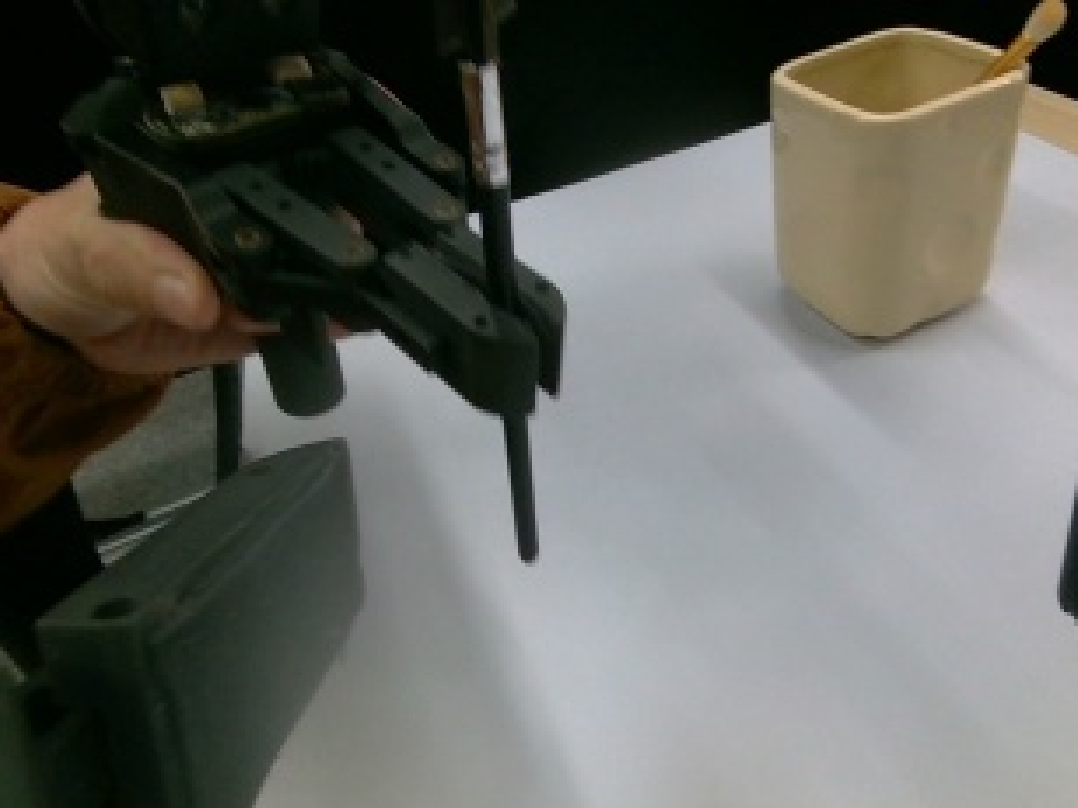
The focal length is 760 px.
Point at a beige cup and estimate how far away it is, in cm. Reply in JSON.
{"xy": [894, 134], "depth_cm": 28.5}
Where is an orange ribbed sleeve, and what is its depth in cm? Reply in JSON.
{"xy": [12, 410], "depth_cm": 24.5}
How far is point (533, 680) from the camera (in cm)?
25.8
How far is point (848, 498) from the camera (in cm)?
29.3
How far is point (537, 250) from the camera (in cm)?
47.8
